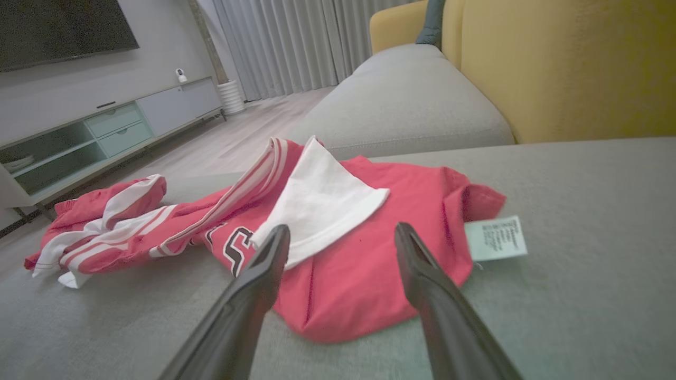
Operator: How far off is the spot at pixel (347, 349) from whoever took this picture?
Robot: Maybe 0.153 m.
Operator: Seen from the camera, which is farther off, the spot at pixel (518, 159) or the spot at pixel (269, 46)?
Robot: The farther one is the spot at pixel (269, 46).
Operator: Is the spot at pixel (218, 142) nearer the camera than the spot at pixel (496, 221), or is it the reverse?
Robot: The spot at pixel (496, 221) is closer to the camera.
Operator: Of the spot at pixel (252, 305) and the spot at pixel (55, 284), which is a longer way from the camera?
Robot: Probably the spot at pixel (55, 284).
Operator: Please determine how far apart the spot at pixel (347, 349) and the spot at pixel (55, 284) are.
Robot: Looks like 0.356 m.
